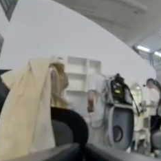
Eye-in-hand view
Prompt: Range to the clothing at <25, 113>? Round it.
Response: Roughly 18 cm from the viewpoint.

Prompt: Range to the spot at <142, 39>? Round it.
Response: Roughly 560 cm from the viewpoint.

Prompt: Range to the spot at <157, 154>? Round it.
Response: Roughly 142 cm from the viewpoint.

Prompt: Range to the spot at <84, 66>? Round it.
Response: Roughly 216 cm from the viewpoint.

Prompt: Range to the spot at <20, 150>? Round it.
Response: Roughly 15 cm from the viewpoint.

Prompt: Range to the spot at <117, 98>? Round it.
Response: Roughly 104 cm from the viewpoint.

